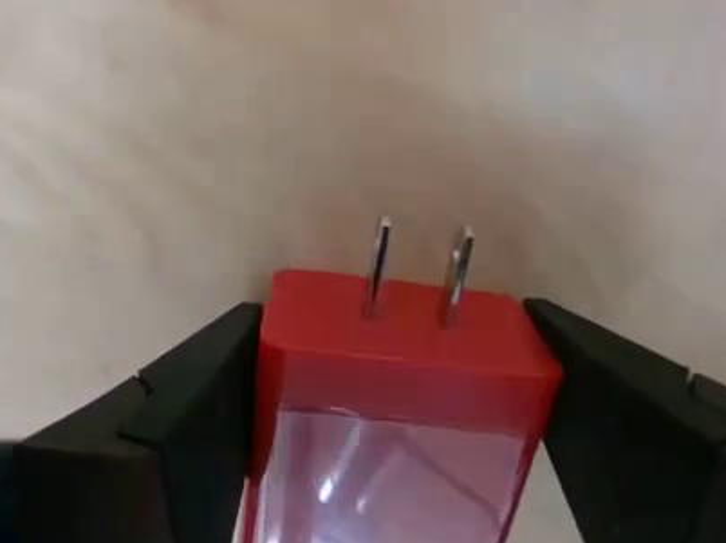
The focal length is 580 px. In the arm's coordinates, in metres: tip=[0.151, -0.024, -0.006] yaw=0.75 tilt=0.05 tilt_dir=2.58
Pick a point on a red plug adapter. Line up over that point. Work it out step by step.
Red plug adapter: at (407, 403)
Spot straight below the gripper: (389, 324)
Error right in the image ≈ 0.001 m
Error up in the image ≈ 0.001 m
Image right, in the arm's axes = (cos(yaw), sin(yaw)) = (cos(0.75), sin(0.75)) = (0.732, 0.682)
Image up, in the arm's axes = (-sin(yaw), cos(yaw)) = (-0.682, 0.732)
Move = error right * image right + error up * image up = 0.001 * (0.732, 0.682) + 0.001 * (-0.682, 0.732) = (0.000, 0.001) m
Goal = tip + move = (0.151, -0.024) + (0.000, 0.001) = (0.151, -0.023) m
Distance to move = sqrt(0.000^2 + 0.001^2) = 0.001 m
Lined up before the move (within 0.02 m)? 0.001 < 0.02, so yes
